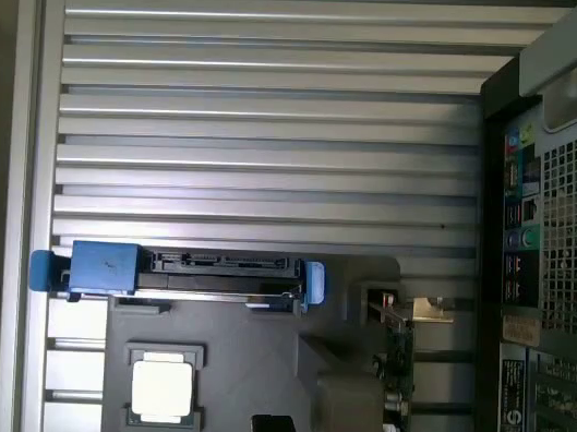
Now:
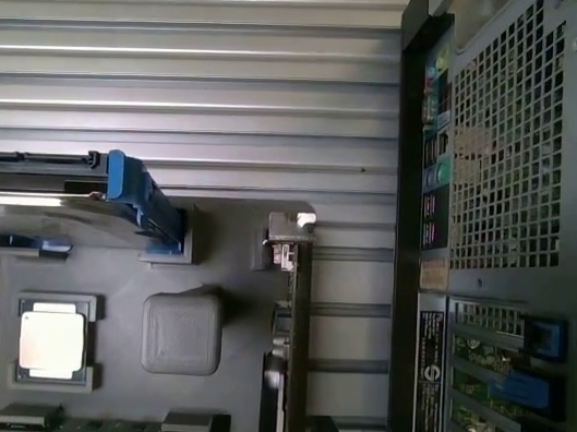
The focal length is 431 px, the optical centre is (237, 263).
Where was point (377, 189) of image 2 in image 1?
[456, 244]
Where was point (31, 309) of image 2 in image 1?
[141, 358]
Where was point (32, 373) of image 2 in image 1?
[143, 418]
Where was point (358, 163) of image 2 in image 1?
[437, 219]
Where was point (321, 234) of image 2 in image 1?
[405, 284]
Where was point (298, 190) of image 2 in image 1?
[380, 244]
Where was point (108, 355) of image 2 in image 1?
[212, 399]
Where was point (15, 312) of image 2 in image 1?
[126, 361]
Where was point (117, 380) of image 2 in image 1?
[220, 422]
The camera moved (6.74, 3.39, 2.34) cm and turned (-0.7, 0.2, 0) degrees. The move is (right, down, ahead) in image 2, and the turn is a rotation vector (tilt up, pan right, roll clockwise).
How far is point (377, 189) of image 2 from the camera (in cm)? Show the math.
Same point in image 1: (456, 244)
Lens distortion: small
With the camera's turn undone = (456, 244) rotated by (0.7, -0.2, 0) degrees = (454, 239)
Disparity in x = 454 - 377 = 77 px
Pixels from centre = 454 - 237 = 217 px
Depth = (focal length * move right - pixels from centre * move ahead) / disparity = (431 * 6.74 - 217 * 2.34) / 77 = (2904.94 - 507.78) / 77 = 2397.16 / 77 = 31.1 cm
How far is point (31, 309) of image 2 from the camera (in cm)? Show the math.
Same point in image 1: (141, 358)
Lens distortion: small
With the camera's turn undone = (141, 358) rotated by (0.7, -0.2, 0) degrees = (140, 353)
Disparity in x = 140 - 31 = 109 px
Pixels from centre = 140 - 237 = -97 px
Depth = (focal length * move right - pixels from centre * move ahead) / disparity = (431 * 6.74 - (-97) * 2.34) / 109 = (2904.94 - (-226.98)) / 109 = 3131.92 / 109 = 28.7 cm
